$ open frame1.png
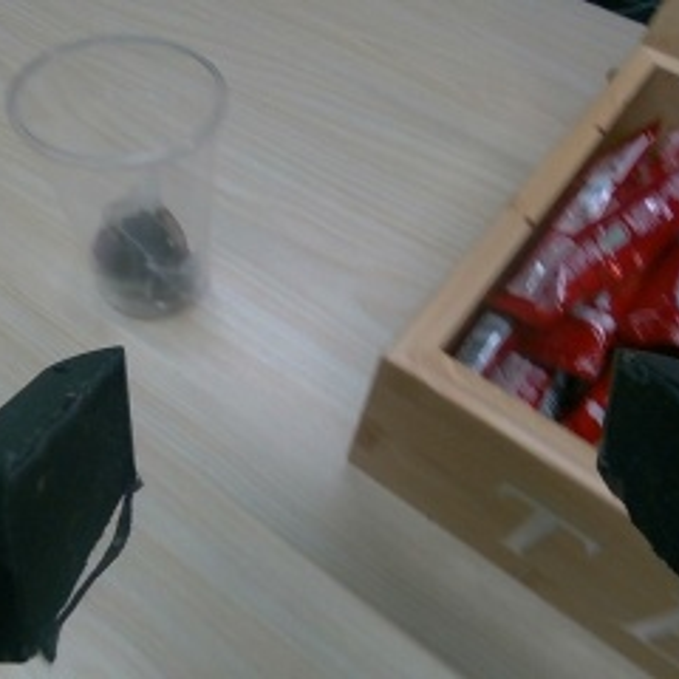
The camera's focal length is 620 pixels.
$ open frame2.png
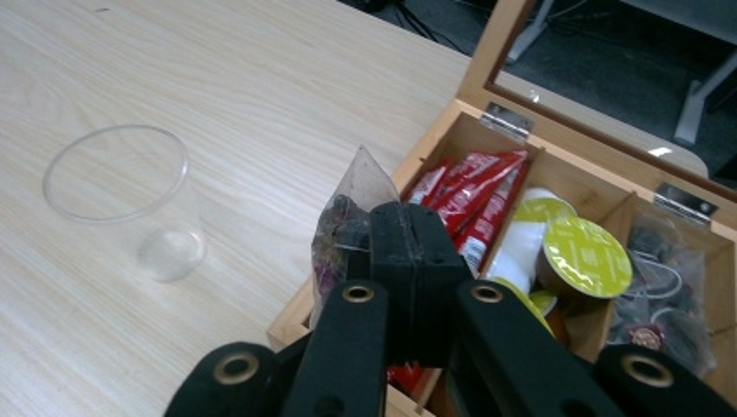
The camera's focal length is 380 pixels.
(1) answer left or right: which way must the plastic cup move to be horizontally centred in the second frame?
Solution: right
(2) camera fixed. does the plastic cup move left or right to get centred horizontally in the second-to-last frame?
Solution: right
